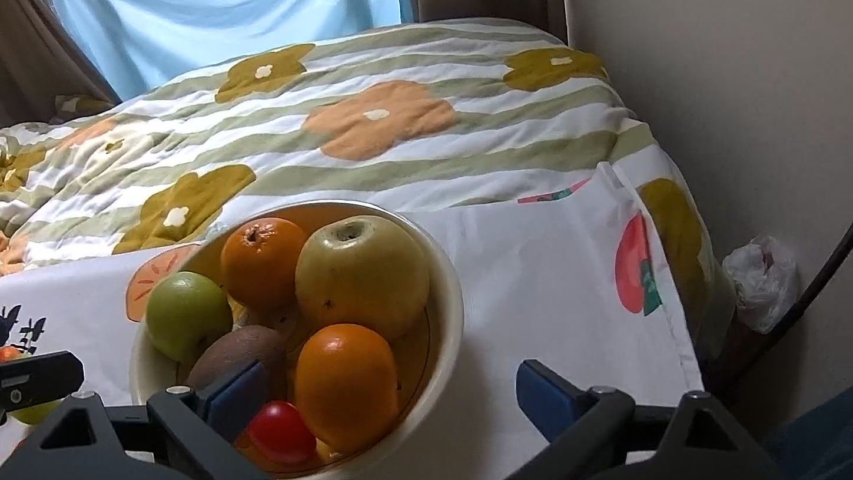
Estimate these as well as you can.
[request] Imagine showing someone this image flipped left-to-right; which object would they see farther right, the tangerine at (347, 376) or the green apple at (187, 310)?
A. the tangerine B. the green apple
[reply] B
[request] Reading this photo right to left, which comes first, the tangerine at (347, 376) or the green apple?
A. the green apple B. the tangerine
[reply] B
